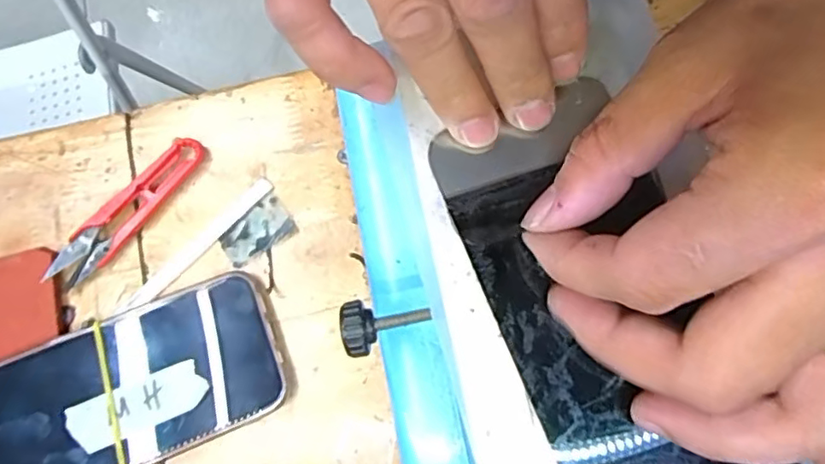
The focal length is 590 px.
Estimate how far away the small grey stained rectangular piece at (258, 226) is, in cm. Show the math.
Opposite edges: (227, 256), (289, 212)
Physical size ~ 4.2 cm
Apparent size = sqrt((289 - 227)**2 + (256 - 212)**2) = 76 px
Depth = focal length * physical size / apparent size = 590 * 4.2 / 76 = 32.6 cm
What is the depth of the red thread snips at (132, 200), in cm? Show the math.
Opposite edges: (49, 279), (191, 138)
Physical size ~ 10.9 cm
Apparent size = sqrt((191 - 49)**2 + (279 - 138)**2) = 200 px
Depth = focal length * physical size / apparent size = 590 * 10.9 / 200 = 32.2 cm
